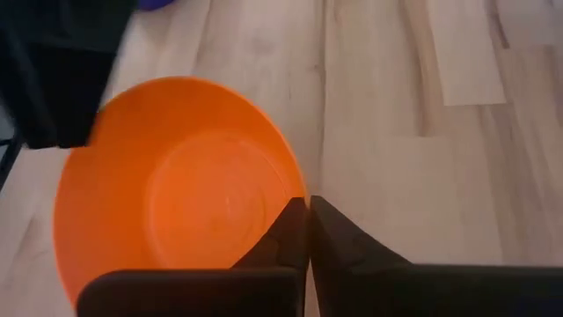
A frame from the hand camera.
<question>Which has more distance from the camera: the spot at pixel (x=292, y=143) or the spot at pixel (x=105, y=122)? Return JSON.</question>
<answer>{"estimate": "spot at pixel (x=292, y=143)"}</answer>
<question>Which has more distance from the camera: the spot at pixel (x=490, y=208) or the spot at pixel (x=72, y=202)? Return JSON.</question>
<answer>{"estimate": "spot at pixel (x=490, y=208)"}</answer>
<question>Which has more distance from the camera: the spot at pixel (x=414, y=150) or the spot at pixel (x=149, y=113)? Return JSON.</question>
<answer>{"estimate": "spot at pixel (x=414, y=150)"}</answer>
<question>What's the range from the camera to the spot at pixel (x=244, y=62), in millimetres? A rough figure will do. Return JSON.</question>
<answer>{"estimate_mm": 289}</answer>
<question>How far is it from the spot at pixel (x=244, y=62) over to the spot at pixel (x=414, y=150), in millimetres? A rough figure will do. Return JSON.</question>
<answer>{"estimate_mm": 181}</answer>
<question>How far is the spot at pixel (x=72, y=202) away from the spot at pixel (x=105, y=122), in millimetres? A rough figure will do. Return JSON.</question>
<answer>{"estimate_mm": 40}</answer>
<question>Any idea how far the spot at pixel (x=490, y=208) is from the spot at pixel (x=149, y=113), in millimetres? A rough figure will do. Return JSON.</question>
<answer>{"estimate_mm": 217}</answer>
